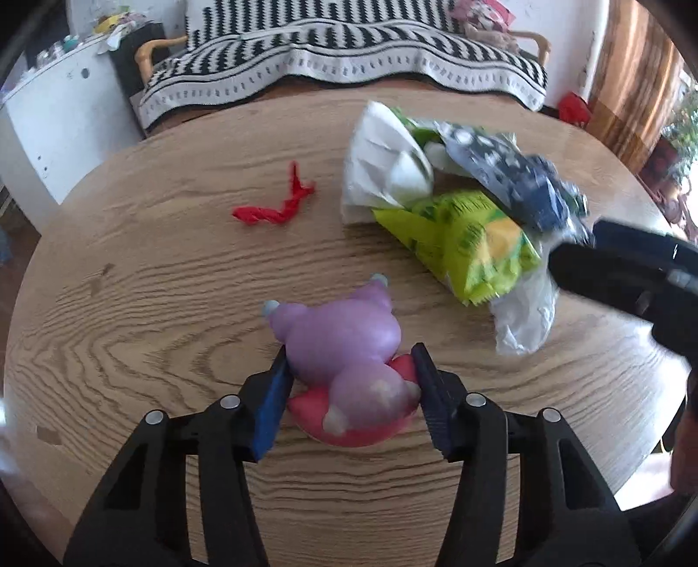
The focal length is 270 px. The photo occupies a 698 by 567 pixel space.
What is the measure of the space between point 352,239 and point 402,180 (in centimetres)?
5.3

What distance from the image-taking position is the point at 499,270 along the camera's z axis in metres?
0.12

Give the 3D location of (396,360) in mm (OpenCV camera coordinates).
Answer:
(19, 32, 106)

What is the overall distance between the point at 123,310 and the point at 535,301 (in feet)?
0.94

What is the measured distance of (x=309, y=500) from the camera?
0.10m

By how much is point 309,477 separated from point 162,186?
295mm

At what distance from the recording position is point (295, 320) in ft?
0.36

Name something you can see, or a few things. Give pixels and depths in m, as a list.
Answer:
- blue wrapper (519, 183): 0.144 m
- red twisted scrap (288, 212): 0.186 m
- yellow-green snack bag (471, 236): 0.117 m
- wooden table (153, 284): 0.163 m

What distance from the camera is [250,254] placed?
17.4cm

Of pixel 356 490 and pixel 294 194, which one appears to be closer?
pixel 356 490

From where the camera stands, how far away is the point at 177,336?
144 millimetres

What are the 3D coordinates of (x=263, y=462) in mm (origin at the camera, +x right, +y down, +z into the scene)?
(-44, 92, 109)

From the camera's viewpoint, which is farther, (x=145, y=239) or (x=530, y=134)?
(x=530, y=134)

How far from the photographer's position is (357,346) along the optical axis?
9.8 cm

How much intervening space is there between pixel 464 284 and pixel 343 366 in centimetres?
6.5

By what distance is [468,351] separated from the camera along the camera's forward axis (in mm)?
139

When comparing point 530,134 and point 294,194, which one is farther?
point 530,134

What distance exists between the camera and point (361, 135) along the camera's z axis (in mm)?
140
